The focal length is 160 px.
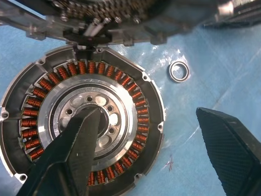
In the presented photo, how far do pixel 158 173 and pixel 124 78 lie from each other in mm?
91

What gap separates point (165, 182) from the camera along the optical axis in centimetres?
14.6

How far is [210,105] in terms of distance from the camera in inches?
6.61

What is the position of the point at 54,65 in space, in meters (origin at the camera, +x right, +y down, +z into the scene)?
(-0.051, -0.023, 0.107)

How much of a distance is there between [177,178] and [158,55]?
0.12 metres

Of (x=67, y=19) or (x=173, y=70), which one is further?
(x=173, y=70)

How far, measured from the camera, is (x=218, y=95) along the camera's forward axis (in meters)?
0.17

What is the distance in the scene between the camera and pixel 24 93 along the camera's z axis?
0.10 meters

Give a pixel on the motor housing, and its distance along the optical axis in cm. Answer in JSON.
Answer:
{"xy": [134, 98], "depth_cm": 12.0}

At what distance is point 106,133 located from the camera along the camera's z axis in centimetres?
10.9

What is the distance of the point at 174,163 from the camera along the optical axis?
15.0 cm

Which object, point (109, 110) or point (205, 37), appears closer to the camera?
point (109, 110)

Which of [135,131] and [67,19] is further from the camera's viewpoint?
[135,131]

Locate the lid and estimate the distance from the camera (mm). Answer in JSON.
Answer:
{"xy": [122, 16], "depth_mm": 68}

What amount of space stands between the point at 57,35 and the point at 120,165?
0.09 metres

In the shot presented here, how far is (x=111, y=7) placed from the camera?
6.4 cm

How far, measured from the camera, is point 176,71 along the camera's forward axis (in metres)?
0.16

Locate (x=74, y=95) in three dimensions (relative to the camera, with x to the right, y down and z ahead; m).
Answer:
(-0.039, -0.003, 0.110)
